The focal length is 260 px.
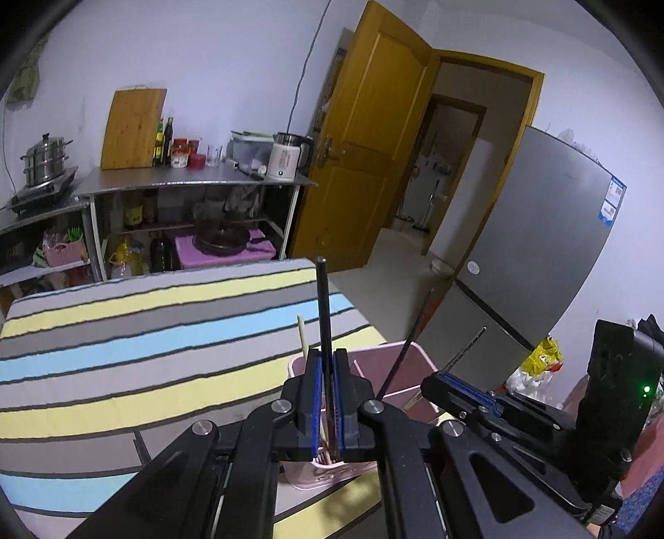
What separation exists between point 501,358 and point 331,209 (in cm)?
128.2

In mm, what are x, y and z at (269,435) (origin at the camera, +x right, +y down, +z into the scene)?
(-17, 42, 63)

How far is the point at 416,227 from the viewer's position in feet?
11.835

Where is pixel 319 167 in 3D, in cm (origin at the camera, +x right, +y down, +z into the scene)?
(-5.1, -68.4, 131.3)

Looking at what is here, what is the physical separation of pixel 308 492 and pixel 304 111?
5.914 feet

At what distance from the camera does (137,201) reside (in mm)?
1000

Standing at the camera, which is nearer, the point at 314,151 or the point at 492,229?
the point at 492,229

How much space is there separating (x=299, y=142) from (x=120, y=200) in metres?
0.961

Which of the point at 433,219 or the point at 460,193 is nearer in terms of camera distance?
the point at 460,193

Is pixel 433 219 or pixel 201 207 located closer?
pixel 201 207

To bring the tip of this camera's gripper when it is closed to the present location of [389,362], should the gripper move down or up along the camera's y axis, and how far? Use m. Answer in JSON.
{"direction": "down", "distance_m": 0.045}

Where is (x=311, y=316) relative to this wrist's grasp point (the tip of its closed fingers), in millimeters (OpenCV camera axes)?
(-33, 14, 340)

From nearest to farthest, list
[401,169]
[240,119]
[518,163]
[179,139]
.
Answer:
[518,163] → [179,139] → [240,119] → [401,169]

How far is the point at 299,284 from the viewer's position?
54.0 cm

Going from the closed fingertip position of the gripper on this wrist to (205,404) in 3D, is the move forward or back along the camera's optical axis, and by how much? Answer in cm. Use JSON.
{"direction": "forward", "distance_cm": 14.3}

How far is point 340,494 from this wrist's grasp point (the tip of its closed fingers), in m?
0.225

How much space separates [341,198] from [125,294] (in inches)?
55.81

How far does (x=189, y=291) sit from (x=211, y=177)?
2.610 ft

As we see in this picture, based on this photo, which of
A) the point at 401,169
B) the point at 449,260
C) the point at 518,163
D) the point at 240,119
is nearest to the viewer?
the point at 518,163

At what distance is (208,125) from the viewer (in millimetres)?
1084

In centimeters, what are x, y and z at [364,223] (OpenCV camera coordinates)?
(26.6, -49.9, 186.7)

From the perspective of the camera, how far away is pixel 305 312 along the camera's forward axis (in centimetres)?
47.4

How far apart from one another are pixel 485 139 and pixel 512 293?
7.193 feet

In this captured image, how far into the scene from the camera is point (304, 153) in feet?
3.700

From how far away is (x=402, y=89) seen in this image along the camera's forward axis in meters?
1.222

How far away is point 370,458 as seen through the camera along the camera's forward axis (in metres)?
0.064

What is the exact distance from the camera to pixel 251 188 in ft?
4.404
